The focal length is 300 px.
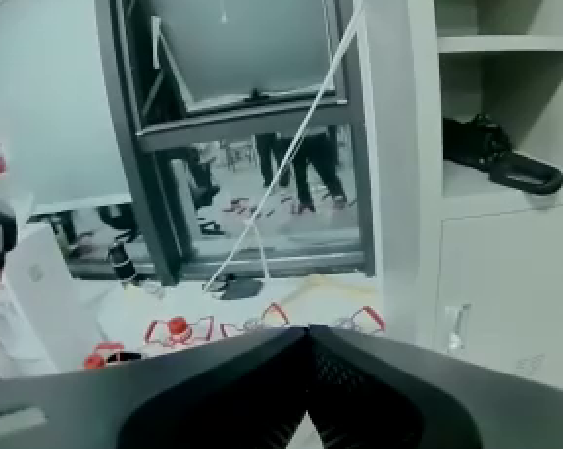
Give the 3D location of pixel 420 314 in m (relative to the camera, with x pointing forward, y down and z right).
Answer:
(0.417, 0.142, 0.208)

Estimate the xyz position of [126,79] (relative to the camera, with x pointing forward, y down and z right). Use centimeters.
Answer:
(104.0, -55.9, -63.0)

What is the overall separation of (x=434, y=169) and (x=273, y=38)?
1080 millimetres

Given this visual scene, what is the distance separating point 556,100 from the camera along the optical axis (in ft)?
1.14

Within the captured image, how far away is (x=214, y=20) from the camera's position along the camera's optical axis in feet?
3.58

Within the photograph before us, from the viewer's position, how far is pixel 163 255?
1.29 meters

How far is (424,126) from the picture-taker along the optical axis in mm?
312

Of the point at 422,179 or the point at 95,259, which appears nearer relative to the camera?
the point at 422,179

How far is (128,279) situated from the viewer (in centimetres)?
133.1

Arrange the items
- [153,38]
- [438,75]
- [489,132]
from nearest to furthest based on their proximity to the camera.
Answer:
[438,75] < [489,132] < [153,38]

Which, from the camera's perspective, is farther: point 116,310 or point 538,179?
point 116,310

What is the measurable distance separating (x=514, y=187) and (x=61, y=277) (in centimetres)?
137.7

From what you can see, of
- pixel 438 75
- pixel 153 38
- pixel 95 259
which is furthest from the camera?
pixel 95 259

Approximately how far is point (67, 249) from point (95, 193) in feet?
2.05

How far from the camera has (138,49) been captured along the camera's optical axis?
1.06 m

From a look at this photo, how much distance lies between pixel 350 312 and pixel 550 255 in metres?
0.70

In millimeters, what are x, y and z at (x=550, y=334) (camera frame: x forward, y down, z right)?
(402, 215, 474)

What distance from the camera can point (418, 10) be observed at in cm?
26.0

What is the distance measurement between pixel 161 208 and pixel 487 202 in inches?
49.03

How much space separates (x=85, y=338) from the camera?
3.524ft

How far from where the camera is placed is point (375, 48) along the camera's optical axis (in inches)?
20.76

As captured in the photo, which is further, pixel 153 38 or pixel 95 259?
pixel 95 259

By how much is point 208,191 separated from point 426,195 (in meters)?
1.17
